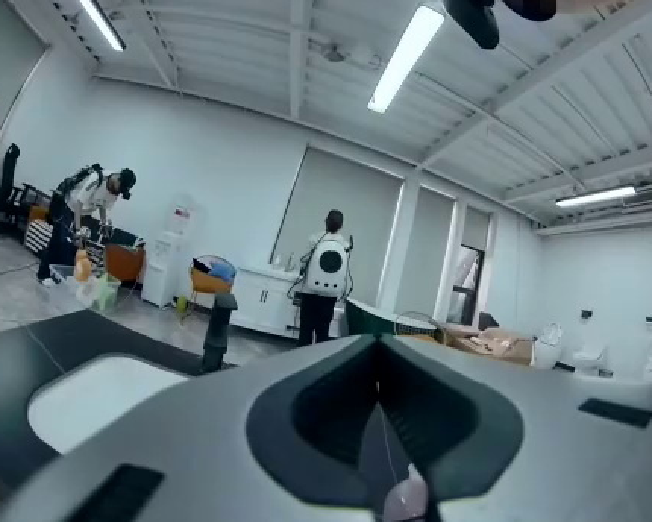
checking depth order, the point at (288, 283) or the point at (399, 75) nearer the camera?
The point at (399, 75) is nearer the lens.
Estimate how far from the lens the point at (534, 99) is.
I'd estimate 4 feet.
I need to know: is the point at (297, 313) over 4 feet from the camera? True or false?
true
